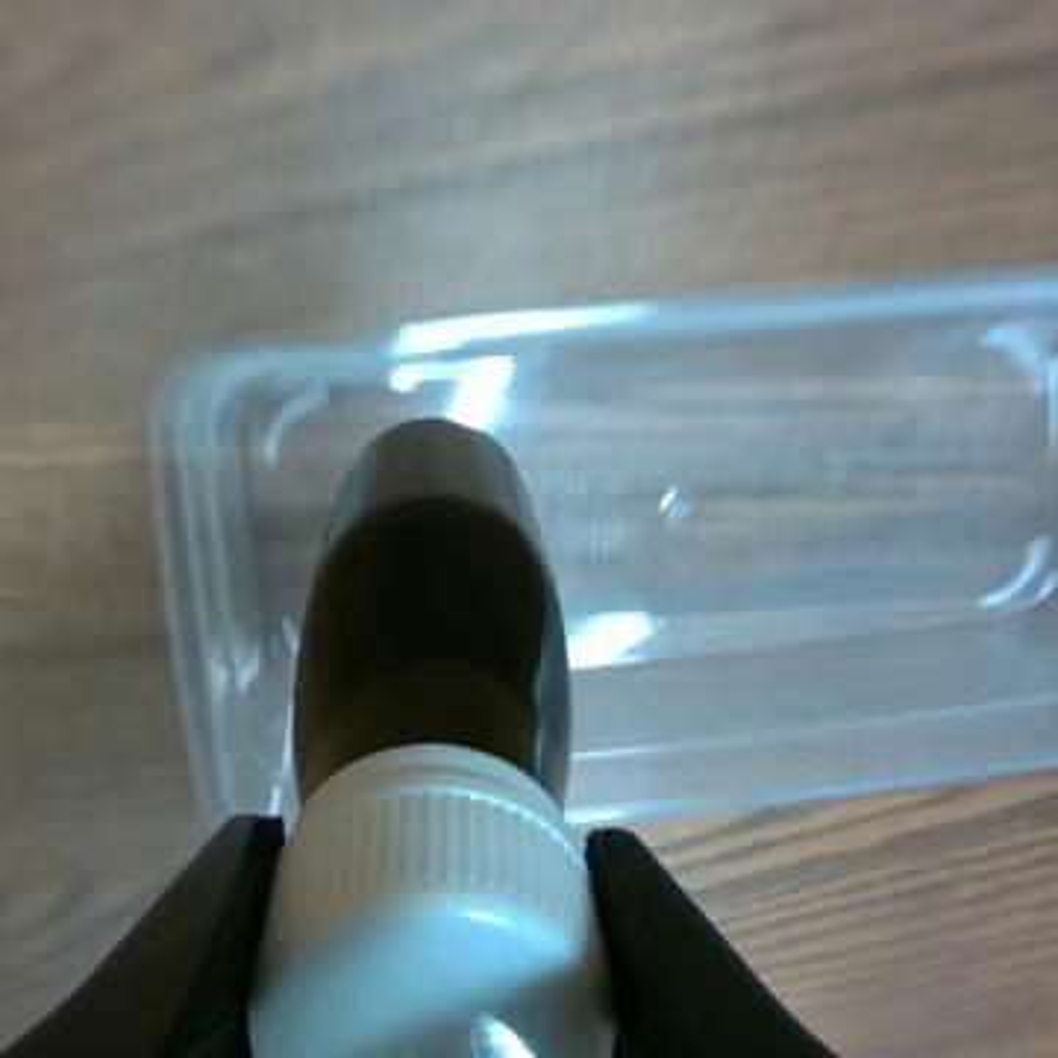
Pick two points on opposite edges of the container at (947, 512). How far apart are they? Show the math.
Physical size ≈ 19.1 cm
Edge pixels: (749, 295), (808, 797)
Size in pixels = √((808 - 749)² + (797 - 295)²) = 505 px
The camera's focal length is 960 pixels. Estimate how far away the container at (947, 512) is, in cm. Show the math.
Distance = focal length · physical size / size in pixels = 960 · 19.1 / 505 = 36.3 cm
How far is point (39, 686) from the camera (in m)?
0.330
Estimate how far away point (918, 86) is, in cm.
32.7
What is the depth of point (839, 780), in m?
0.366
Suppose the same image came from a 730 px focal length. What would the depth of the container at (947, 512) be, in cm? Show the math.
Distance = focal length · physical size / size in pixels = 730 · 19.1 / 505 = 27.6 cm
